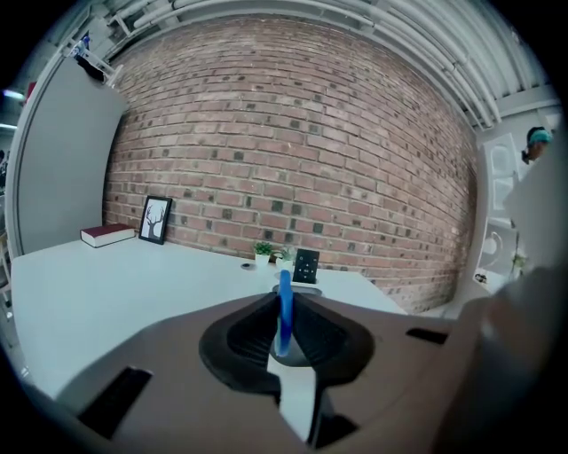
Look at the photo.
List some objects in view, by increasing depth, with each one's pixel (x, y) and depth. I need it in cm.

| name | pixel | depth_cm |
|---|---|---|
| small potted plant | [286, 256] | 46.6 |
| small potted plant | [263, 251] | 48.5 |

